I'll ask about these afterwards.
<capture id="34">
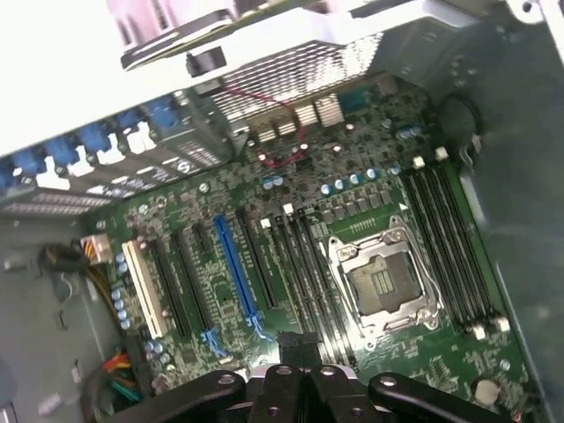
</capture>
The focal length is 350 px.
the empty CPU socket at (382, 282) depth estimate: 11.7 in
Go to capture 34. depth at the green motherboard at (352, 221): 11.9 in
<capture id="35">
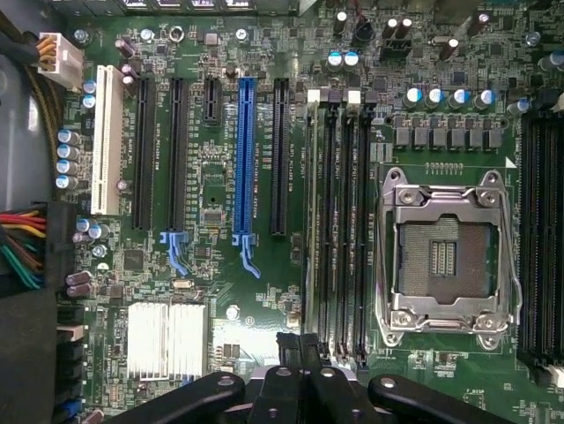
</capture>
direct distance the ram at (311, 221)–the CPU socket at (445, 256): 3.1 in
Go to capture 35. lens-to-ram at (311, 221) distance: 8.0 in
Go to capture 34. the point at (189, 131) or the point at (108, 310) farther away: the point at (108, 310)
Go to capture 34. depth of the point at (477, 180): 11.0 in
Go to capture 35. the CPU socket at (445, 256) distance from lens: 7.8 in
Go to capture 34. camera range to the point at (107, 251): 12.0 in
